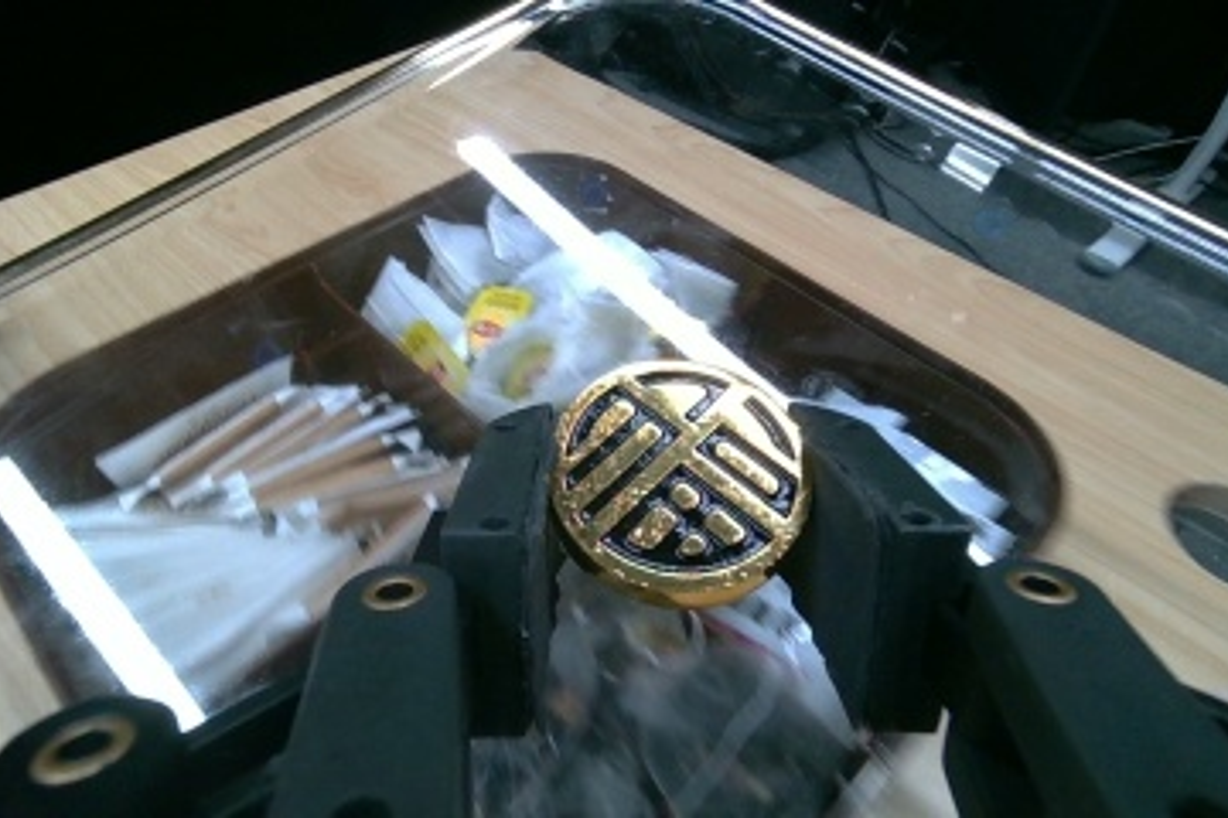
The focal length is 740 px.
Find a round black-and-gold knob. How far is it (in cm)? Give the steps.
Location: (680, 478)
Opposite edges: (682, 362), (682, 604)
Size in the image = 604 - 362 = 242 px
Actual size ≈ 3.1 cm
Depth = focal length × actual size / size in the image = 740 × 3.1 / 242 = 9.5 cm
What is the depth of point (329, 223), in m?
0.389
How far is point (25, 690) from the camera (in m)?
0.229
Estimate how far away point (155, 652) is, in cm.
18.6
